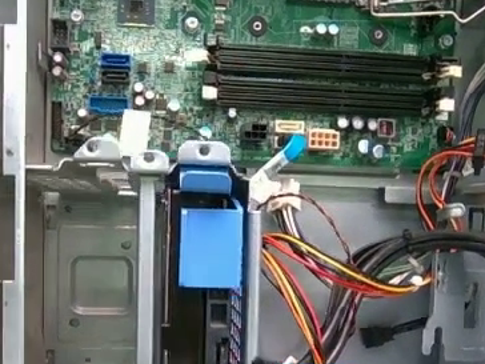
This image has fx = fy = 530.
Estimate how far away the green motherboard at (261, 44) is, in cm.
31.7
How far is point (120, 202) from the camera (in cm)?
32.0
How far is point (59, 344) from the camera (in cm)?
32.2
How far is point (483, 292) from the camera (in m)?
0.29
